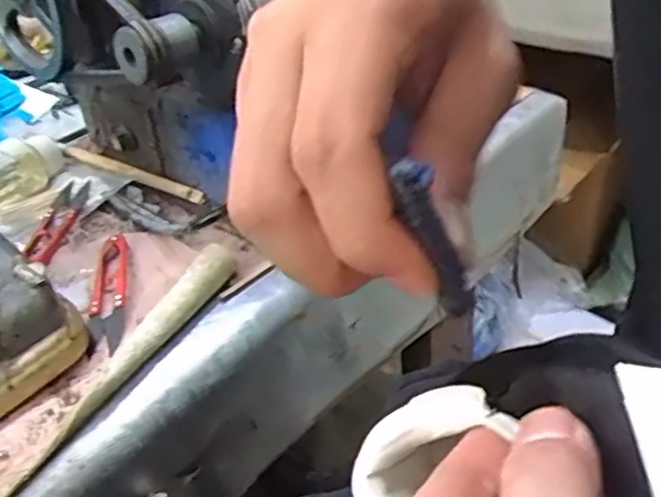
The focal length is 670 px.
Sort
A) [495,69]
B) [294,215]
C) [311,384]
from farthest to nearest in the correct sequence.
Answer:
1. [311,384]
2. [495,69]
3. [294,215]

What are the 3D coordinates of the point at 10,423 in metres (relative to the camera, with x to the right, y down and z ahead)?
(-0.160, 0.087, 0.333)

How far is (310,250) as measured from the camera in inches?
6.34

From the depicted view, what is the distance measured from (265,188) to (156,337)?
235 millimetres

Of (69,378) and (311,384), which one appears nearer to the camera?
(69,378)

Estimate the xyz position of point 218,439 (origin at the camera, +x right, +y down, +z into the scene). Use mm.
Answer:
(-66, 112, 390)

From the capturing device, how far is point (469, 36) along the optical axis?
7.12 inches

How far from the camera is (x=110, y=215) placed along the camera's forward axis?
19.54 inches

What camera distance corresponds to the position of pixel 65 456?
0.327 m

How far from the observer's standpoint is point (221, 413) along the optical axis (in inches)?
15.16

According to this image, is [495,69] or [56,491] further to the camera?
[56,491]

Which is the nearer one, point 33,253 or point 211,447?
point 211,447

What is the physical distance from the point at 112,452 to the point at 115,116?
297mm

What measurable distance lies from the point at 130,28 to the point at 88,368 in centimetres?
18.9

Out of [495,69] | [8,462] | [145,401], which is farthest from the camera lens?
[145,401]

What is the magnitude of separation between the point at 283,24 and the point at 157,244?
315mm

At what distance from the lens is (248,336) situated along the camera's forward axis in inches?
15.49

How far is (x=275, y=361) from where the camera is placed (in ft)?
1.331

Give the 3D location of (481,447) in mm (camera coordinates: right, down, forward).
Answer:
(40, 53, 176)

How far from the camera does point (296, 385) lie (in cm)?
42.9

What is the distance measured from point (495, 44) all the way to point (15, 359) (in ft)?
0.921

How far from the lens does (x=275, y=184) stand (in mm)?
157

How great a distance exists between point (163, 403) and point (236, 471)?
0.259 ft
